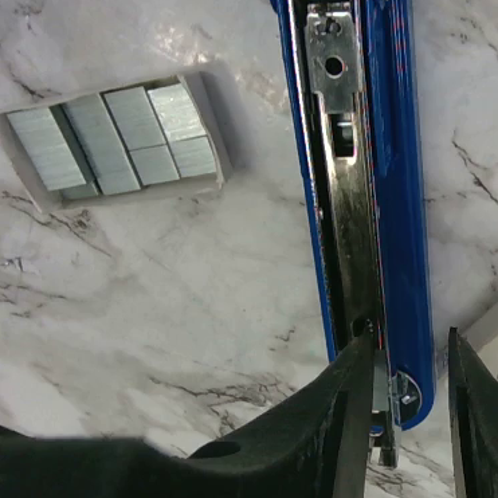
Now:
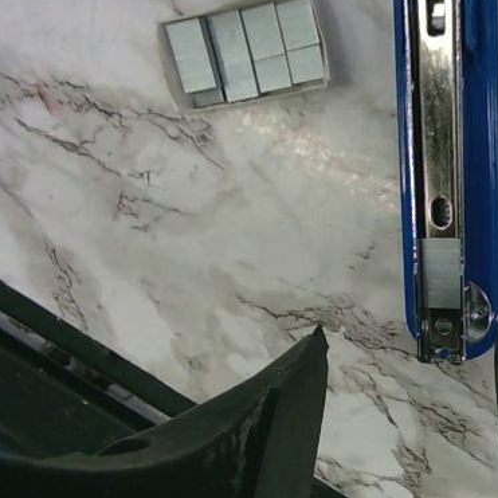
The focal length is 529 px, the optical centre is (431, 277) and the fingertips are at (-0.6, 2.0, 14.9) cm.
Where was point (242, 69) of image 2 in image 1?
[116, 159]
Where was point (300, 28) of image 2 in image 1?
[180, 118]
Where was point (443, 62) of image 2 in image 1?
[355, 185]
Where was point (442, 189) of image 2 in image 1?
[362, 310]
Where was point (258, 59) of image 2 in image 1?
[134, 149]
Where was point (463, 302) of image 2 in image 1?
[392, 388]
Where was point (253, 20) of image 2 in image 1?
[120, 106]
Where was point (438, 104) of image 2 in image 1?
[352, 227]
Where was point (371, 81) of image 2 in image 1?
[273, 167]
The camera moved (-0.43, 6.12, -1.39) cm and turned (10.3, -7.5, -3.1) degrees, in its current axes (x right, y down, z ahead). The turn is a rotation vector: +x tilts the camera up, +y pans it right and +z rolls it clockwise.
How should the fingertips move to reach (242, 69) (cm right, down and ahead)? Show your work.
Same point in image 1: (116, 159)
Lens distortion: small
Without the rotation = (116, 159) rotated by (-10.3, 7.5, 3.1) degrees = (213, 247)
Shift in y = 247 - 69 = 178 px
Pixels from centre = 247 - 277 = -30 px
Depth = (focal length * move down - pixels from centre * move ahead) / shift = (529 * 6.12 - (-30) * (-1.39)) / 178 = (3237.48 - 41.7) / 178 = 3195.78 / 178 = 18.0 cm
Right of the camera = (x - centre x) * depth / focal length = (242 - 431) * 18.0 / 529 = -6.4 cm
Down from the camera = (y - centre y) * depth / focal length = (69 - 277) * 18.0 / 529 = -7.1 cm
Offset = (right, down, depth) - fingertips = (-6.4, -7.1, 18.0) - (-0.6, 2.0, 14.9) = (-5.8, -9.1, 3.1) cm
If I closed now, would that point be between the fingertips? no
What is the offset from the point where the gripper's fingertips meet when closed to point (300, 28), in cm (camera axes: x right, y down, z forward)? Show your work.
Same point in image 1: (180, 118)
Lens distortion: small
Without the rotation = (180, 118) rotated by (-10.3, 7.5, 3.1) degrees = (273, 212)
Shift in y = 212 - 28 = 184 px
Pixels from centre = 212 - 277 = -65 px
Depth = (focal length * move down - pixels from centre * move ahead) / shift = (529 * 6.12 - (-65) * (-1.39)) / 184 = (3237.48 - 90.35) / 184 = 3147.13 / 184 = 17.1 cm
Right of the camera = (x - centre x) * depth / focal length = (300 - 431) * 17.1 / 529 = -4.2 cm
Down from the camera = (y - centre y) * depth / focal length = (28 - 277) * 17.1 / 529 = -8.0 cm
Offset = (right, down, depth) - fingertips = (-4.2, -8.0, 17.1) - (-0.6, 2.0, 14.9) = (-3.6, -10.0, 2.2) cm
If I closed now, would that point be between the fingertips? no
